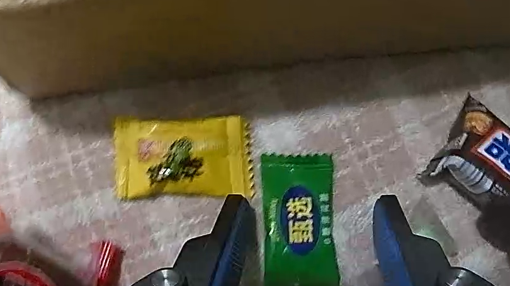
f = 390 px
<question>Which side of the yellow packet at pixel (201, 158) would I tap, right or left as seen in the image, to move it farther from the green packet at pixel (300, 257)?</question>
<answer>Right</answer>
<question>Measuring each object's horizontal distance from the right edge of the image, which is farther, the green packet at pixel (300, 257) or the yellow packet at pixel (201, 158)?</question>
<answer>The yellow packet</answer>
